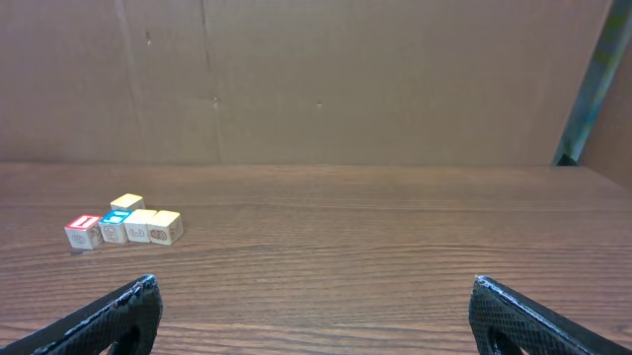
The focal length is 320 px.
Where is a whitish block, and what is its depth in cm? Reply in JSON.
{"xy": [82, 231], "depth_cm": 38.5}
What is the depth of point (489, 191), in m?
0.543
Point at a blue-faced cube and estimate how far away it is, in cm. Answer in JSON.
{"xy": [113, 222], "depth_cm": 39.7}
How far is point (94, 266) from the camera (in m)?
0.369
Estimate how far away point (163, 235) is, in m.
0.399
